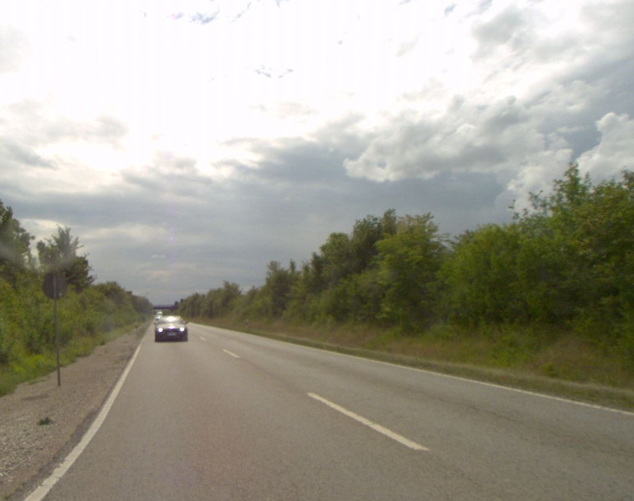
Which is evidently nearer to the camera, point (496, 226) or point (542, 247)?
point (542, 247)

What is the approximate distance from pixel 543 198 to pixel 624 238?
6004 millimetres

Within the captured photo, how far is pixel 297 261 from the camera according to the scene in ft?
179

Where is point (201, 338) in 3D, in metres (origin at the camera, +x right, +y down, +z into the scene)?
(-6.72, 5.05, 28.61)

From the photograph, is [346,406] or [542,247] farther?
[542,247]

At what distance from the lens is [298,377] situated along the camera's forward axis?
485 inches

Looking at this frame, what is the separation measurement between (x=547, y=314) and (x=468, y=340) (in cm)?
315

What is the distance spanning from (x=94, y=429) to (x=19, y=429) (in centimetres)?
142

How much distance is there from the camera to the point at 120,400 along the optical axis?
8861 mm

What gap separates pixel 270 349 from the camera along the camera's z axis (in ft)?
67.7

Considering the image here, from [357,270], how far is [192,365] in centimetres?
2028

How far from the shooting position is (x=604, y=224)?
54.0 ft

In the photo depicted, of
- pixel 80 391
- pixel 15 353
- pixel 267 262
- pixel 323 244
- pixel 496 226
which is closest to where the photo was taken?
pixel 80 391

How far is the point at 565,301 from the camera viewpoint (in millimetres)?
17474

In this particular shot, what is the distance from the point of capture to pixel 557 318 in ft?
59.7

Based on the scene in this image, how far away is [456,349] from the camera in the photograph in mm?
19100

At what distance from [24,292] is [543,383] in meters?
21.9

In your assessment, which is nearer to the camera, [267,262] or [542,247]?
[542,247]

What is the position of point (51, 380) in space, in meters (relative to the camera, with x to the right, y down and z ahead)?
(-7.33, 3.53, 12.49)

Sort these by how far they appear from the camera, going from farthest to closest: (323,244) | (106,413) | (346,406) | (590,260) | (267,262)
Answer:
(267,262)
(323,244)
(590,260)
(346,406)
(106,413)

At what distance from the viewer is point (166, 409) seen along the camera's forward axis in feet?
26.7

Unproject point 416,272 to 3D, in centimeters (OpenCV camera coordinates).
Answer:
(402, 113, 2501)

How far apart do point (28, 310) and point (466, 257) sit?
17.8 m
